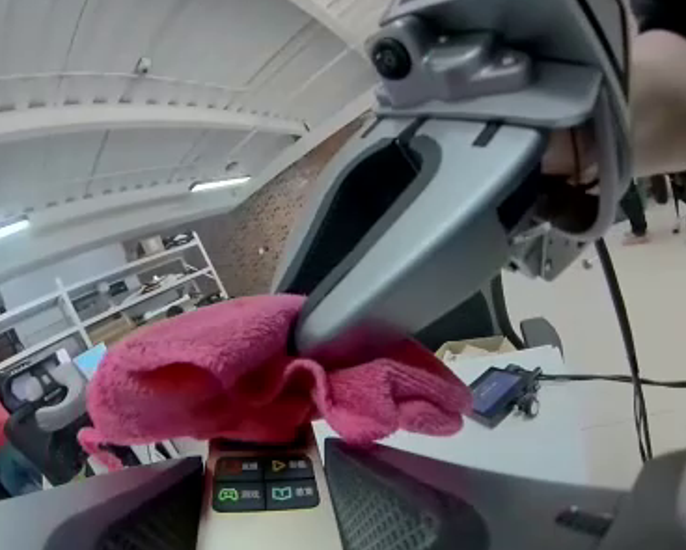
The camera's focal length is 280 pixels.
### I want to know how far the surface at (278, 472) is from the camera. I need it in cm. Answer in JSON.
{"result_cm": 9.0}

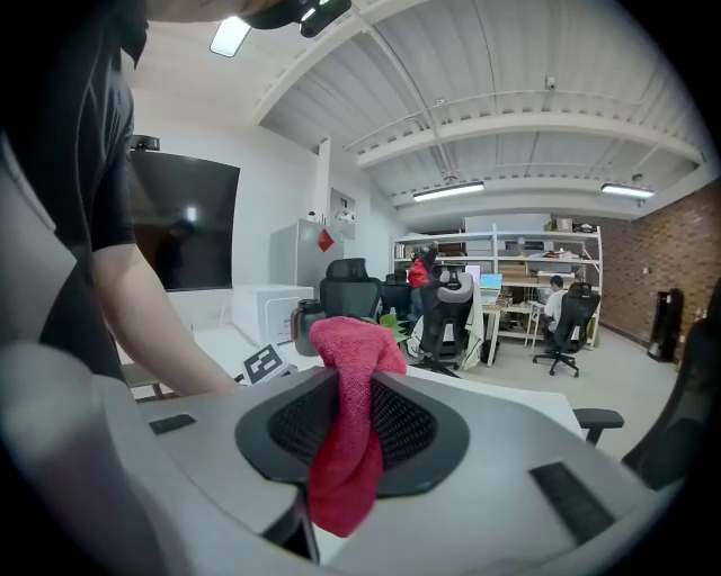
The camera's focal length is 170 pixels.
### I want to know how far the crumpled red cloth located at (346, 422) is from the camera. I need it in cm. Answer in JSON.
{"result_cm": 9.2}

